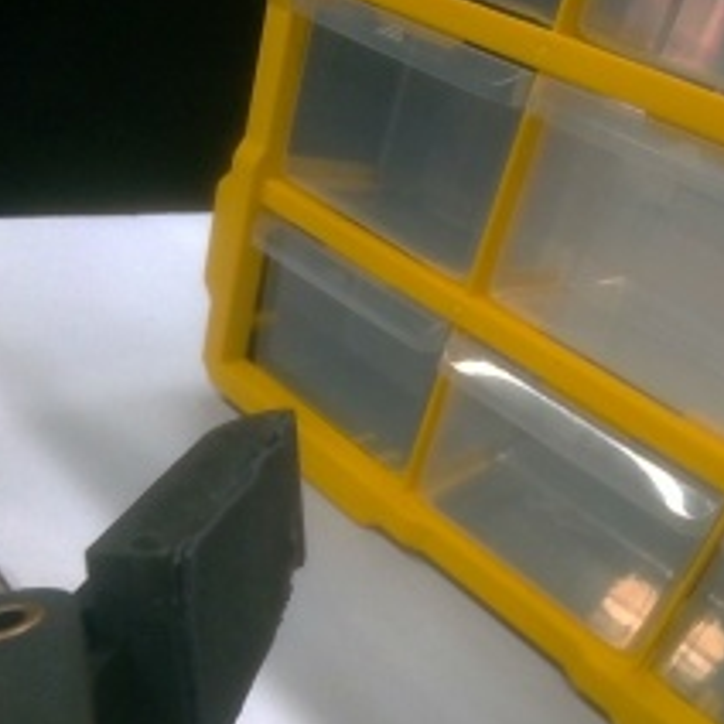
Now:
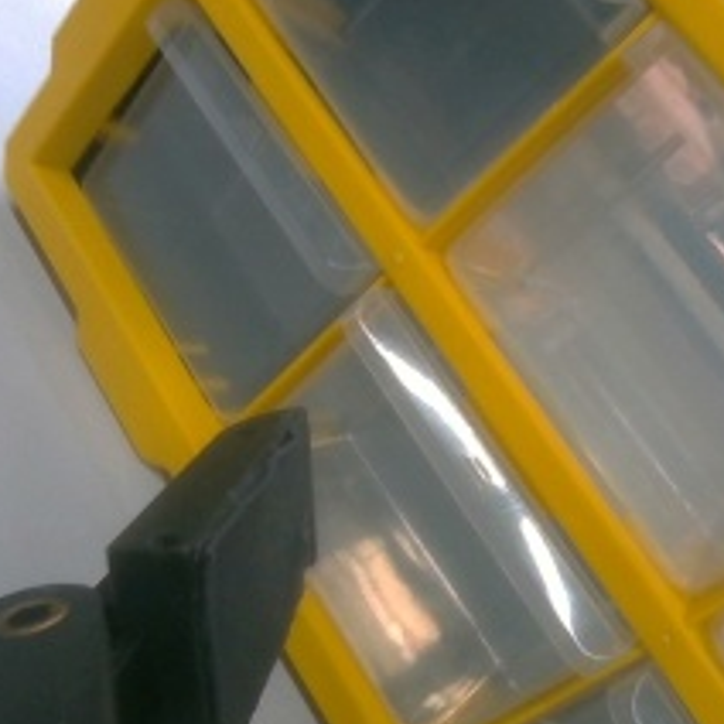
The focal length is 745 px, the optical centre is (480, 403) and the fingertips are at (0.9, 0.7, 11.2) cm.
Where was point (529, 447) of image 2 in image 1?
[605, 401]
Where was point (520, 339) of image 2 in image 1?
[565, 327]
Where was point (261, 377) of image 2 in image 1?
[412, 436]
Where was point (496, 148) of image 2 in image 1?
[490, 206]
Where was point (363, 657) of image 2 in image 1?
[564, 606]
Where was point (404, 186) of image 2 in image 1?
[446, 261]
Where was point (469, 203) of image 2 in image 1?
[487, 250]
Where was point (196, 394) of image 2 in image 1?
[377, 466]
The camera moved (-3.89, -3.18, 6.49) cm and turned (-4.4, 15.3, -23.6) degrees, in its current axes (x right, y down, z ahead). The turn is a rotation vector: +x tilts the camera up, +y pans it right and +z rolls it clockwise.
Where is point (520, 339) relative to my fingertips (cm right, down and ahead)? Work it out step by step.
In image 1: (565, 327)
Lens distortion: small
Without the rotation = (565, 327) rotated by (4.4, -15.3, 23.6) degrees = (406, 270)
Parallax in x = 406 − 520 = -114 px
Pixels from centre = 406 − 480 = -74 px
Depth = (focal length × move right − pixels from centre × move ahead) ÷ parallax = (745 × (-3.89) − (-74) × 6.49) ÷ (-114) = (-2898.05 − (-480.26)) ÷ (-114) = -2417.79 ÷ (-114) = 21.2 cm
Right of the camera = (x − centre x) × depth ÷ focal length = (520 − 480) × 21.2 ÷ 745 = 1.1 cm
Down from the camera = (y − centre y) × depth ÷ focal length = (339 − 403) × 21.2 ÷ 745 = -1.8 cm
From the fingertips = (right, down, depth) − fingertips = (1.1, -1.8, 21.2) − (0.9, 0.7, 11.2) = (0.2, -2.5, 10.0) cm
Between the fingers? no
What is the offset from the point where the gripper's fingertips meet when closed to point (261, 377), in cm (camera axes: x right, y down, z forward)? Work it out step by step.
In image 1: (412, 436)
Lens distortion: small
Without the rotation = (412, 436) rotated by (4.4, -15.3, 23.6) degrees = (211, 306)
Parallax in y = 306 − 377 = -71 px
Pixels from centre = 306 − 403 = -97 px
Depth = (focal length × move down − pixels from centre × move ahead) ÷ parallax = (745 × (-3.18) − (-97) × 6.49) ÷ (-71) = (-2369.1 − (-629.53)) ÷ (-71) = -1739.57 ÷ (-71) = 24.5 cm
Right of the camera = (x − centre x) × depth ÷ focal length = (261 − 480) × 24.5 ÷ 745 = -7.2 cm
Down from the camera = (y − centre y) × depth ÷ focal length = (377 − 403) × 24.5 ÷ 745 = -0.9 cm
From the fingertips = (right, down, depth) − fingertips = (-7.2, -0.9, 24.5) − (0.9, 0.7, 11.2) = (-8.1, -1.6, 13.3) cm
Between the fingers? no
